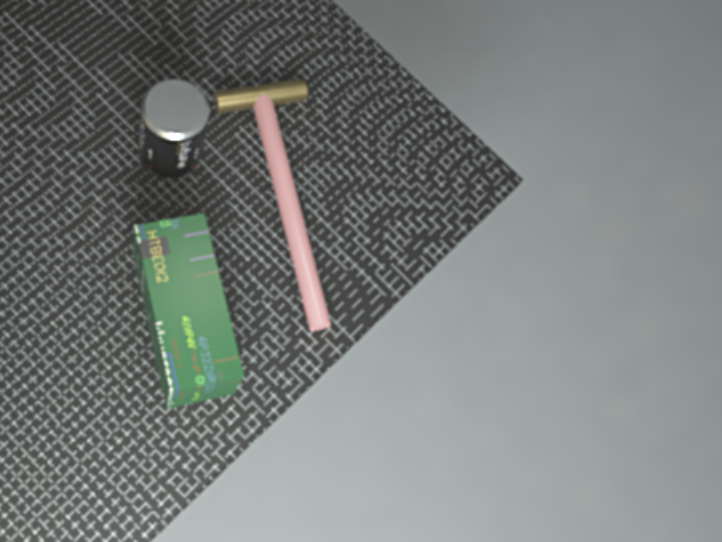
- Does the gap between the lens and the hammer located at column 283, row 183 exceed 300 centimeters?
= No
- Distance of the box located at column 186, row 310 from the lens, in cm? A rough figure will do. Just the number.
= 102
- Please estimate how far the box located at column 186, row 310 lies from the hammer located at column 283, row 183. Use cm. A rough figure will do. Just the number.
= 22
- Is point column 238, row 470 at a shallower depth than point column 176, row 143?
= No
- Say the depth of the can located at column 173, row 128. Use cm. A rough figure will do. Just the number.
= 106
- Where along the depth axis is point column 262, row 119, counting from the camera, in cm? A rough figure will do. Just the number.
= 119
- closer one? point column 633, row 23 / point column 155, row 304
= point column 155, row 304
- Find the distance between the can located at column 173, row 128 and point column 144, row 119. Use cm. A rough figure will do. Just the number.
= 3
